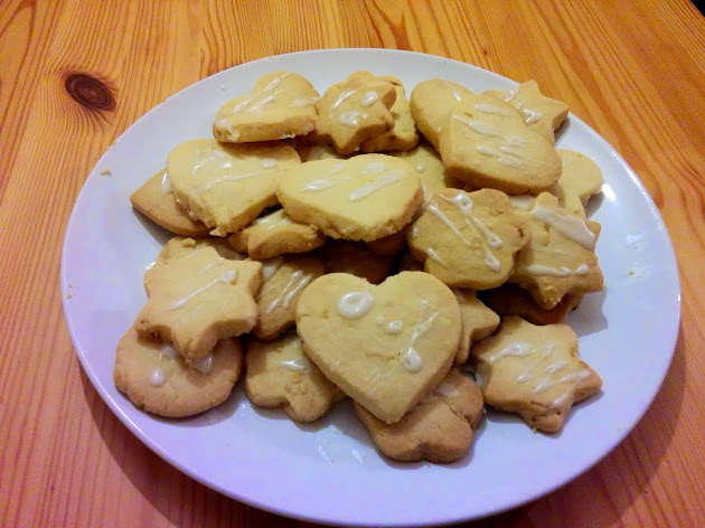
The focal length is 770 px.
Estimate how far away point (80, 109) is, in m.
0.442
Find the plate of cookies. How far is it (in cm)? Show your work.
Location: (370, 286)
Edge pixels: (62, 260), (675, 318)
Size in pixels = sqrt((675 - 62)**2 + (318 - 260)**2) = 616 px
Physical size ~ 26.0 cm
Distance = focal length * physical size / size in pixels = 770 * 26.0 / 616 = 32.5 cm
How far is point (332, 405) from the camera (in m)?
0.312
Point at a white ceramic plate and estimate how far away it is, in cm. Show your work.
Location: (339, 439)
Edge pixels: (62, 277), (661, 380)
Size in pixels = sqrt((661 - 62)**2 + (380 - 277)**2) = 608 px
Physical size ~ 24.9 cm
Distance = focal length * physical size / size in pixels = 770 * 24.9 / 608 = 31.5 cm
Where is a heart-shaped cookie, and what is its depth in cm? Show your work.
Location: (381, 337)
Edge pixels: (297, 314), (453, 356)
Size in pixels = sqrt((453 - 297)**2 + (356 - 314)**2) = 162 px
Physical size ~ 6.4 cm
Distance = focal length * physical size / size in pixels = 770 * 6.4 / 162 = 30.4 cm
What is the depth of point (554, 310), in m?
0.335
